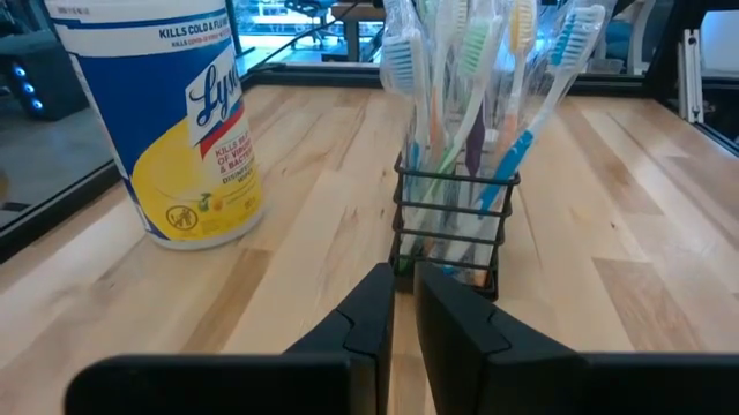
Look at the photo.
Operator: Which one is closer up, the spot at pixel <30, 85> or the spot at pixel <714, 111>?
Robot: spot at pixel <714, 111>
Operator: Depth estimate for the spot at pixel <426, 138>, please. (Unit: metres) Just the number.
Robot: 0.22
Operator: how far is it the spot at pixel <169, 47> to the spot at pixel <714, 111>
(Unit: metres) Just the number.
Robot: 0.81
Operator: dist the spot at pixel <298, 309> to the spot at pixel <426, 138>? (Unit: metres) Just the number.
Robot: 0.15
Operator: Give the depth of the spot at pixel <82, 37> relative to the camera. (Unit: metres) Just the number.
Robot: 0.22
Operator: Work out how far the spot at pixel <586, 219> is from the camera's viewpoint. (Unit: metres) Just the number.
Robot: 0.35
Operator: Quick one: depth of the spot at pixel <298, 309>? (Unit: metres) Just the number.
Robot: 0.27
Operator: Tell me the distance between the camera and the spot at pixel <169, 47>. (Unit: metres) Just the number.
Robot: 0.24
